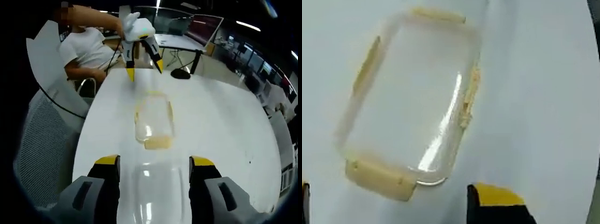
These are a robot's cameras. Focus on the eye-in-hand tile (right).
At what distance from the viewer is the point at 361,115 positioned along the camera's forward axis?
20.4 cm

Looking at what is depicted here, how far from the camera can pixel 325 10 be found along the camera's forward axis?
25.1 centimetres

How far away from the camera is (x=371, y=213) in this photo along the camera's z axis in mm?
175

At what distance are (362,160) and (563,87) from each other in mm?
223

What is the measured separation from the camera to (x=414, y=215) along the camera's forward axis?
0.586 ft

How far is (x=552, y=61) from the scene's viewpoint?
0.808 feet

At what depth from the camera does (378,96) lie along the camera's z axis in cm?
21.2

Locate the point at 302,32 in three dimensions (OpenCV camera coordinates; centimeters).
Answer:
(-18.9, -10.1, 23.5)

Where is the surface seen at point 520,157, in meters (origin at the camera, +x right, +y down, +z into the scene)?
(0.066, 0.043, 0.205)

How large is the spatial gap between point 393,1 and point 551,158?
0.854ft

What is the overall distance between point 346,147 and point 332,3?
0.206 meters

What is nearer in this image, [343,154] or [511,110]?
[343,154]

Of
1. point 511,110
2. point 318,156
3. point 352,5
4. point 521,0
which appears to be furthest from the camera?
point 521,0

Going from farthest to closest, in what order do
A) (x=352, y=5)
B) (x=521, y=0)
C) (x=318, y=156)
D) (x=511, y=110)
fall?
(x=521, y=0) → (x=352, y=5) → (x=511, y=110) → (x=318, y=156)

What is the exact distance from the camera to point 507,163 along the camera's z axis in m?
0.202

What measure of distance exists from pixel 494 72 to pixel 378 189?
159mm

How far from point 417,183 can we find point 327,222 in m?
0.090

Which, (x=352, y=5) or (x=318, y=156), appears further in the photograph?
(x=352, y=5)

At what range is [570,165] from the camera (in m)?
0.206

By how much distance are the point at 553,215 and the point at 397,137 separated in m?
0.170

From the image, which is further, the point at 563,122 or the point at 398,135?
the point at 563,122

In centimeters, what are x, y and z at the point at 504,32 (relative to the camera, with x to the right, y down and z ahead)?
(6.7, -9.0, 25.5)

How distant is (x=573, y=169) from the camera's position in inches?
8.07
